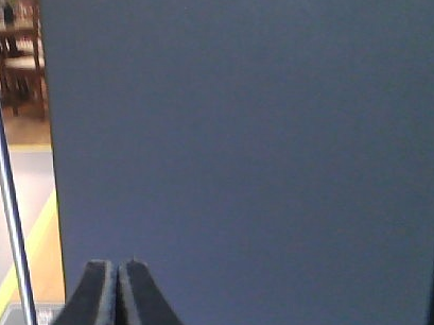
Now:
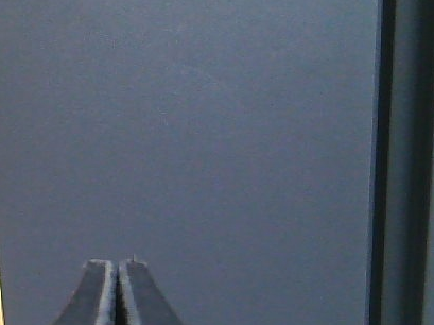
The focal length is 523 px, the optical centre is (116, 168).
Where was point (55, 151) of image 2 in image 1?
[115, 70]
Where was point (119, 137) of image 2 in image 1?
[183, 56]
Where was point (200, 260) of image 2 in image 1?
[261, 190]
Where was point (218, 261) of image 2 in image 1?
[281, 192]
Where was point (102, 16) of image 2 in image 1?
out of view
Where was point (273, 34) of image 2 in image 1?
out of view
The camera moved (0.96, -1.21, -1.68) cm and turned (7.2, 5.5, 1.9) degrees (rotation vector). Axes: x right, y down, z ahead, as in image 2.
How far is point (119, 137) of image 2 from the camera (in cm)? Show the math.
In image 1: (183, 56)
Lens distortion: small
Corrected for the turn = (183, 56) rotated by (-7.2, -5.5, -1.9) degrees = (129, 123)
Disparity in y = 123 - 137 = -14 px
Pixels from centre = 123 - 168 = -45 px
Depth = (focal length * move down - pixels from centre * move ahead) / disparity = (523 * (-1.21) - (-45) * (-1.68)) / (-14) = (-632.83 - 75.6) / (-14) = -708.43 / (-14) = 50.6 cm
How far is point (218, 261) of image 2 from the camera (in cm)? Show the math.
In image 1: (281, 192)
Lens distortion: small
Corrected for the turn = (281, 192) rotated by (-7.2, -5.5, -1.9) degrees = (231, 253)
Disparity in x = 231 - 218 = 13 px
Pixels from centre = 231 - 116 = 115 px
Depth = (focal length * move right - pixels from centre * move ahead) / disparity = (523 * 0.96 - 115 * (-1.68)) / 13 = (502.08 - (-193.2)) / 13 = 695.28 / 13 = 53.5 cm
